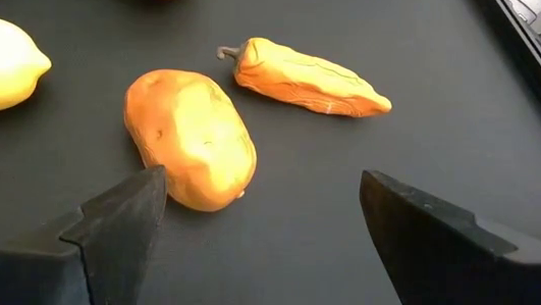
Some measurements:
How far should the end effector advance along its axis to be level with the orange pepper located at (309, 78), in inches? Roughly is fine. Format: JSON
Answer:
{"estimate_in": 6}
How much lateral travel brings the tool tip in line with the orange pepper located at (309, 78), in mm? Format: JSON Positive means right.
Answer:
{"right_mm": 41}
